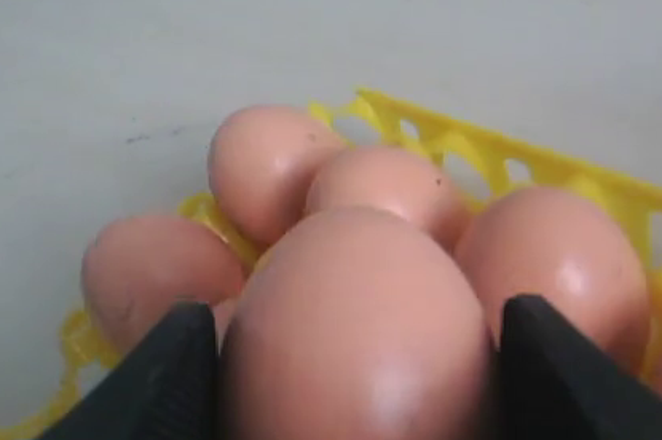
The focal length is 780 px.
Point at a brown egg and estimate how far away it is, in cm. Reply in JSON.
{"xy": [358, 410], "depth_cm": 9.5}
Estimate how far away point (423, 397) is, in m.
0.097
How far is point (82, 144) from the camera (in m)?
0.409
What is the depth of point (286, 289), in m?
0.107
